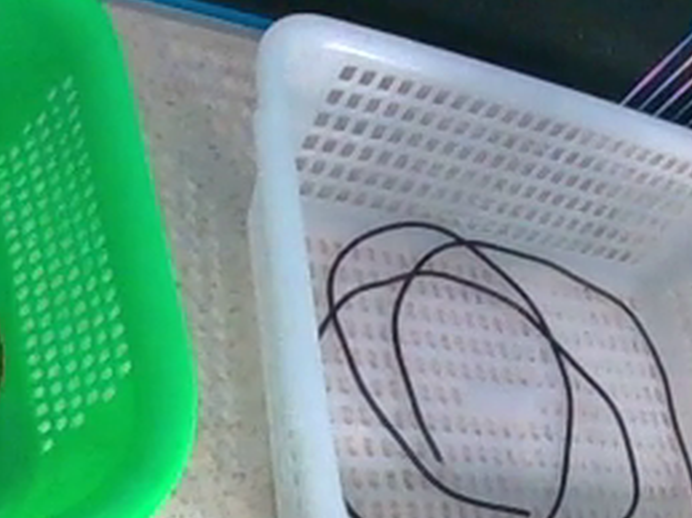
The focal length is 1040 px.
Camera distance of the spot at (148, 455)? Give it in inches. About 13.2 inches from the camera.
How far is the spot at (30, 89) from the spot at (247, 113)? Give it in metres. Roughly 0.157 metres.
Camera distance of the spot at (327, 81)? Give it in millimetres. Roughly 489 millimetres.
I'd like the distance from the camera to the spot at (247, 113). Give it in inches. Looks like 22.5 inches.
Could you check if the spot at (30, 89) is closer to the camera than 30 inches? Yes.
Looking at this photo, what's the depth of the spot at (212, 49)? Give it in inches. About 23.0 inches.
